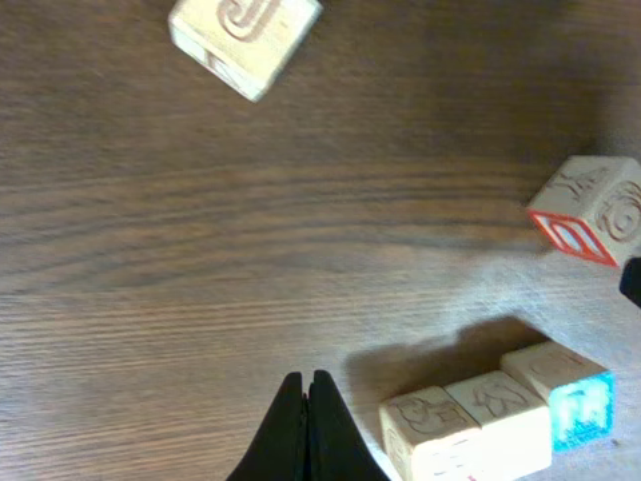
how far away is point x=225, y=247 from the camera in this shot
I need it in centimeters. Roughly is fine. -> Around 16 cm.
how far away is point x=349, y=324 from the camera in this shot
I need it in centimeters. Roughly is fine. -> Around 18 cm.
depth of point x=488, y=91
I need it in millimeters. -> Around 174 mm.
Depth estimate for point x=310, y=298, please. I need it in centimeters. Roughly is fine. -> Around 17 cm.
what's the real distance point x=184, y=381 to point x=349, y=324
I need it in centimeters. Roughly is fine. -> Around 7 cm.
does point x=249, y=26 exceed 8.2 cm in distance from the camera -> Yes.
